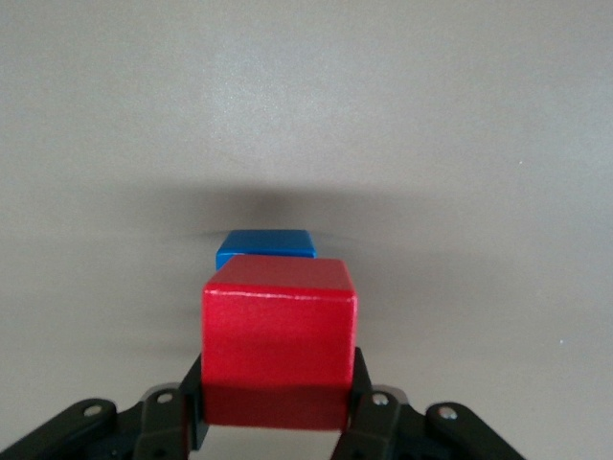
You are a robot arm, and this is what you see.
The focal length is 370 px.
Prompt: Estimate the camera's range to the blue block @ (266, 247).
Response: 0.188 metres

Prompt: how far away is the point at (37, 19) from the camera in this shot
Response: 0.195 metres

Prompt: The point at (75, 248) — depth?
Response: 0.221 metres

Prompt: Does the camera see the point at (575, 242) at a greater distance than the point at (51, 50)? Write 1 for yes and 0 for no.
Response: 1

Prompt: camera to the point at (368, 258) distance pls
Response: 0.235 metres

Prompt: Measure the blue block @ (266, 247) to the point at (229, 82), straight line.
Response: 0.097 metres

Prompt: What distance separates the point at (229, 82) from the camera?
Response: 0.208 metres

